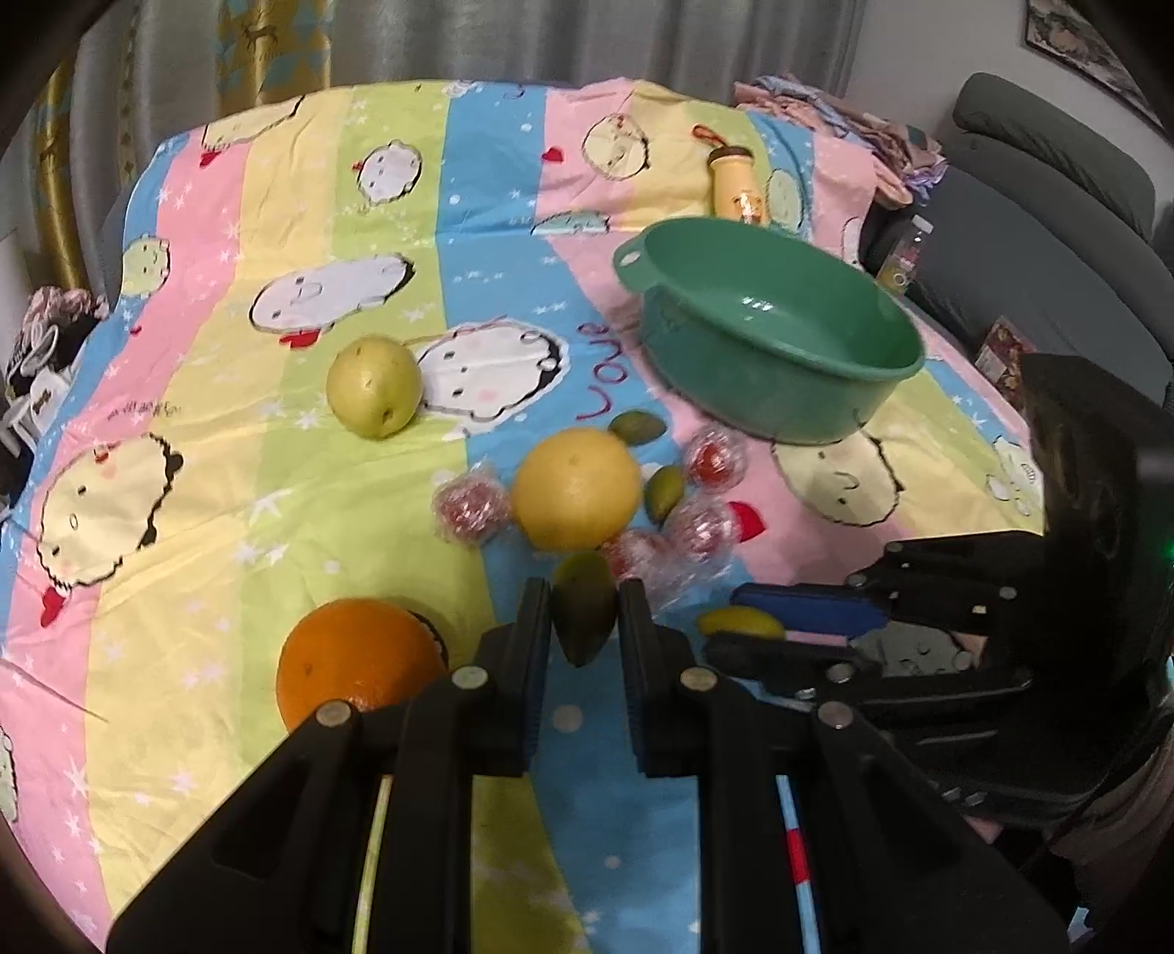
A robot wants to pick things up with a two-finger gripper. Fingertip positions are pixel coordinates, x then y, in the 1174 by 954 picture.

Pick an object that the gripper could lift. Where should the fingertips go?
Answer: [[316, 438], [430, 359]]

